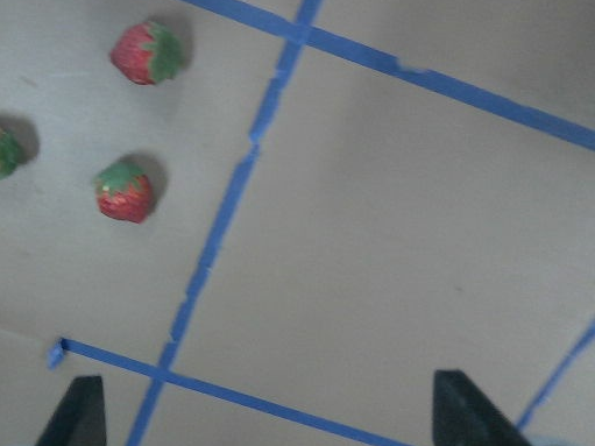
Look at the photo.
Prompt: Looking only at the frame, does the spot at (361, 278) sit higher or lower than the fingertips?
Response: higher

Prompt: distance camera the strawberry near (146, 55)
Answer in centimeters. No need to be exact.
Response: approximately 26 cm

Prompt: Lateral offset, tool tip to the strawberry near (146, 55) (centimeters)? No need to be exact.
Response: left 5 cm

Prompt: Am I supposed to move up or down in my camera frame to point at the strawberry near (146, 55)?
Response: up

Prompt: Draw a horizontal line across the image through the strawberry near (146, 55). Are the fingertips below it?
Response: yes

